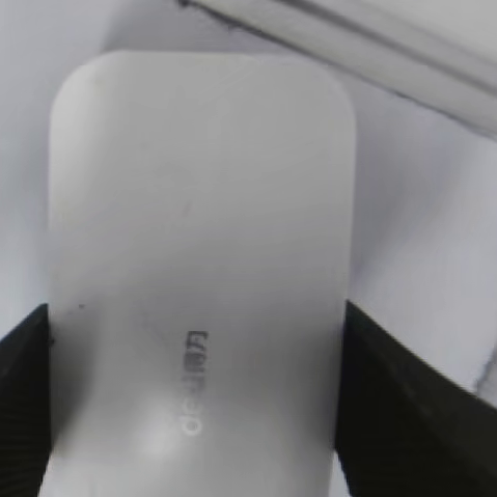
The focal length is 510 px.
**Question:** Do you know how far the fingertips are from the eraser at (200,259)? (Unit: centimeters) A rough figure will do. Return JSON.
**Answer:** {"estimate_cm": 3}

